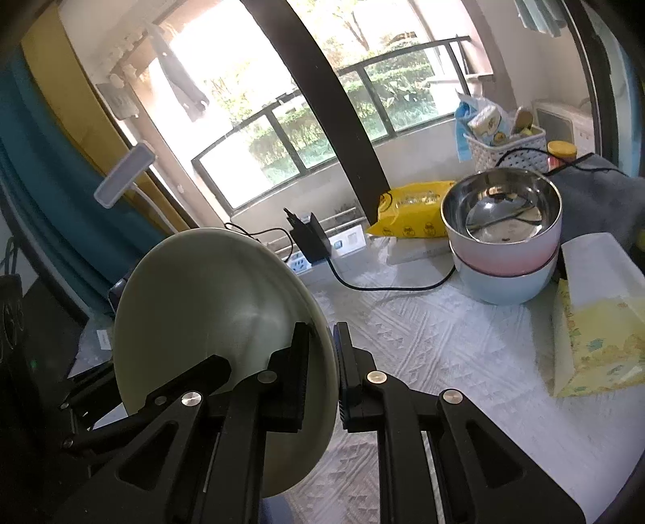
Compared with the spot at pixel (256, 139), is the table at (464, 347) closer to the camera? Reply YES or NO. YES
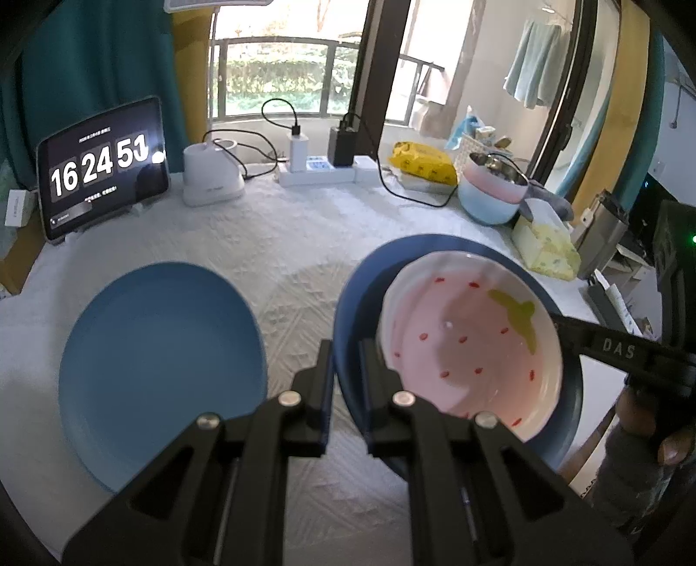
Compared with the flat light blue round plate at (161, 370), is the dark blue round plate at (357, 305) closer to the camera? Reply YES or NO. YES
